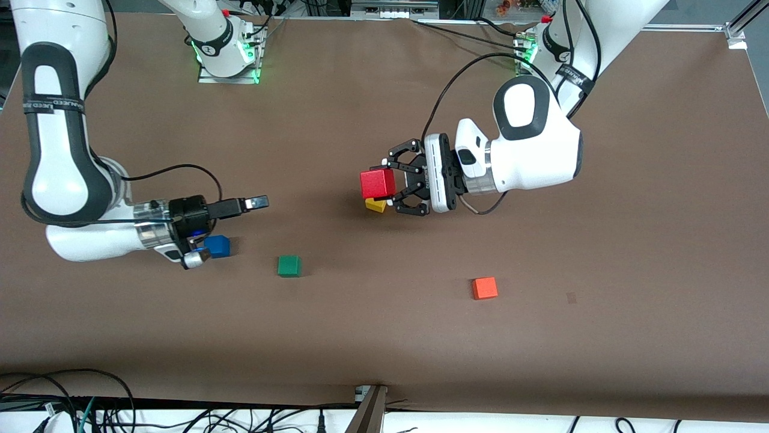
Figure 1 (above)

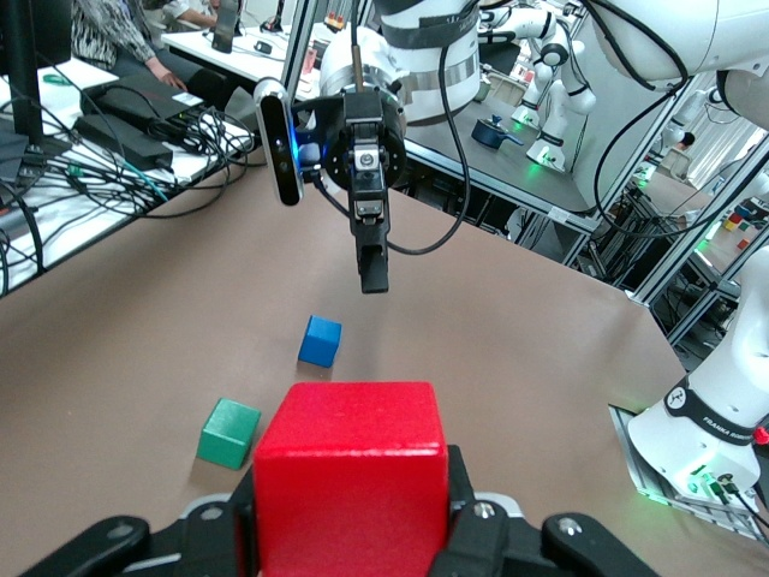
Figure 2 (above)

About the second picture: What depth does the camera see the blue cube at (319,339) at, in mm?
About 666 mm.
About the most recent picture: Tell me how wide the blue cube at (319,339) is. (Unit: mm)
Looks like 50 mm.
